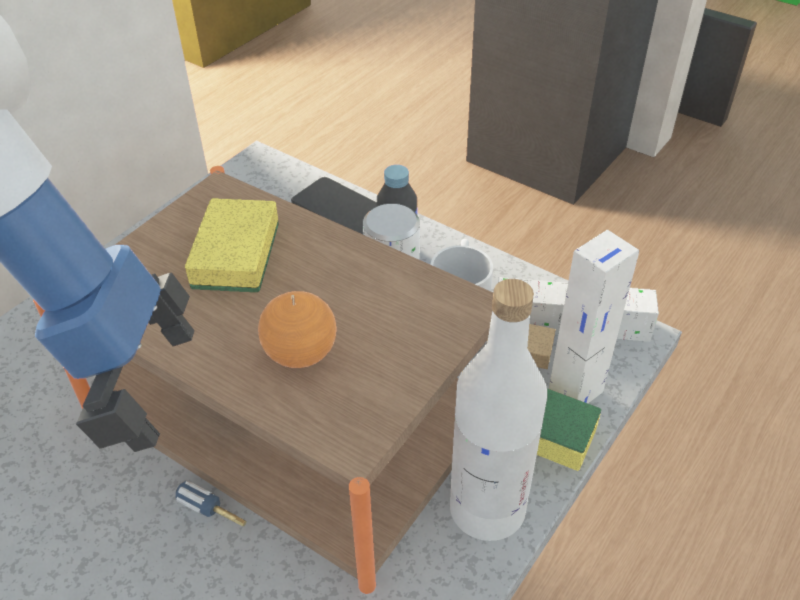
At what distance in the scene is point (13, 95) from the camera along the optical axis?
417 millimetres

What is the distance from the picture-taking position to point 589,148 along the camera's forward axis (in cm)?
204.6

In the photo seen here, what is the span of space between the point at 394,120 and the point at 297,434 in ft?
5.999

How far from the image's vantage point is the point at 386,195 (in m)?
1.024

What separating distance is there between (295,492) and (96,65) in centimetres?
69.9

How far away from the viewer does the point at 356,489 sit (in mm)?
661

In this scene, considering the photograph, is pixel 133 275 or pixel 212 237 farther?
pixel 212 237

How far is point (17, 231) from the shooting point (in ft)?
1.403

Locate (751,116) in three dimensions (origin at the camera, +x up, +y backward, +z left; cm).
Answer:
(52.7, -241.2, -100.9)

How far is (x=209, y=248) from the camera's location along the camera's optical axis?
2.682ft

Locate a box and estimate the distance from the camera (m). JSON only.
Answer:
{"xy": [592, 315], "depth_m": 0.815}

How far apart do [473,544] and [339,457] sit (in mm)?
208

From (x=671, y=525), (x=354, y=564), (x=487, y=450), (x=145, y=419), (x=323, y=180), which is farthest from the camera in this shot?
(x=671, y=525)

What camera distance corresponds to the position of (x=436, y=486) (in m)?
0.847

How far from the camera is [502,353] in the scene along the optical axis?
0.655m

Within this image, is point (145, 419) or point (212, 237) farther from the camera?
point (212, 237)

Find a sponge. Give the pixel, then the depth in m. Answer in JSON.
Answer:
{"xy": [233, 245], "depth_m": 0.820}

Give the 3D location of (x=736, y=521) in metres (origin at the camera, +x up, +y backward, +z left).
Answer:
(-0.395, -1.500, -0.601)

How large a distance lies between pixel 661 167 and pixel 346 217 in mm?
1360
